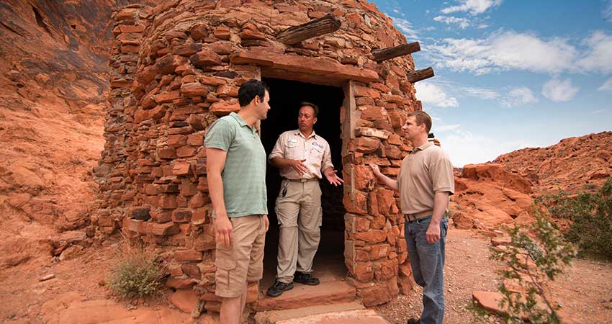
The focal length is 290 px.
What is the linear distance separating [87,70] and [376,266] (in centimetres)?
1189

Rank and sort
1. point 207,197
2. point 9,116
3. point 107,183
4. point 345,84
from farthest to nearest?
1. point 9,116
2. point 107,183
3. point 345,84
4. point 207,197

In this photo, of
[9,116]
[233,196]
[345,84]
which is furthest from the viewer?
[9,116]

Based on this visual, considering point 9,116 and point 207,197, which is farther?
point 9,116

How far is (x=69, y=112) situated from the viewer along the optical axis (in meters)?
9.34

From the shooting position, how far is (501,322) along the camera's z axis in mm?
3092

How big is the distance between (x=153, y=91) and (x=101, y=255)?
2669mm

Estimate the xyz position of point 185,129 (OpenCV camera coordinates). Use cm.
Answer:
(-124, -33, 303)

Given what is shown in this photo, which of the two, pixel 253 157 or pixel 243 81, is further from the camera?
pixel 243 81

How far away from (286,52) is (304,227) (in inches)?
76.9

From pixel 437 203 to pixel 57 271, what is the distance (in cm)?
472

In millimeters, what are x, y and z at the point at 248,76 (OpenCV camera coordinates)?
(-599, -892, 3070)

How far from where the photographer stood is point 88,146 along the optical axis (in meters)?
7.98

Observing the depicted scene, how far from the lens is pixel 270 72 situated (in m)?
3.34

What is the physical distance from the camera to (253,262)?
2268 mm

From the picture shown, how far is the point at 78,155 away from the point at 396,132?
7.61 m

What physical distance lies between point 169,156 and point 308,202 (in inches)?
61.2

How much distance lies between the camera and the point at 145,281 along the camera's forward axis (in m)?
2.93

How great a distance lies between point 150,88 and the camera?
3541 millimetres

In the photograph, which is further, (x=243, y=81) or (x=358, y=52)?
(x=358, y=52)

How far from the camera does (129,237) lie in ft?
11.7

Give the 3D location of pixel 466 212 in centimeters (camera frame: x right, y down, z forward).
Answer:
(515, 161, 944)

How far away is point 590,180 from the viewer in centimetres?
1196
